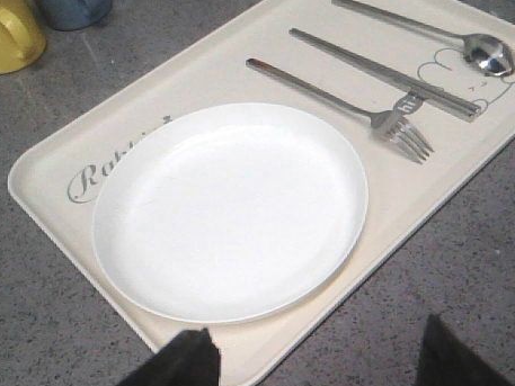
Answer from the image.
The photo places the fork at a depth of 39.8 cm.
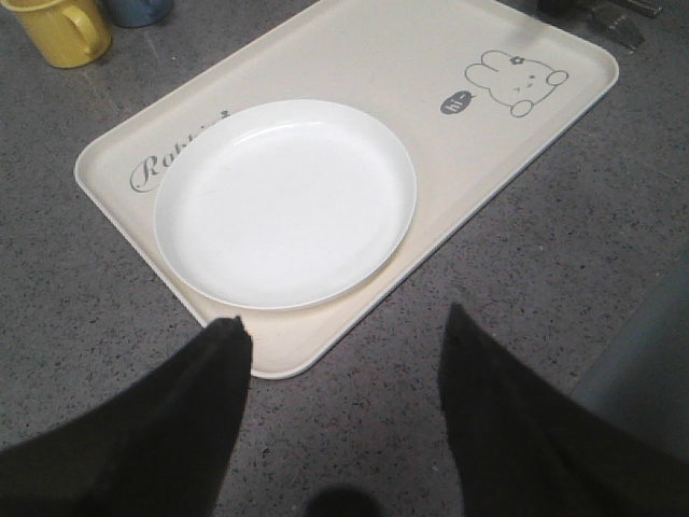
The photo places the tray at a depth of 44.0 cm.
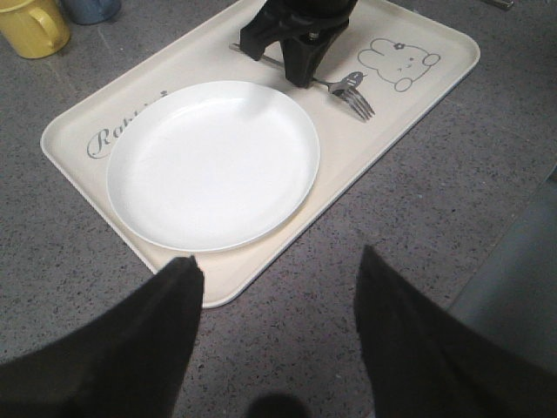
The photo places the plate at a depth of 38.0 cm.
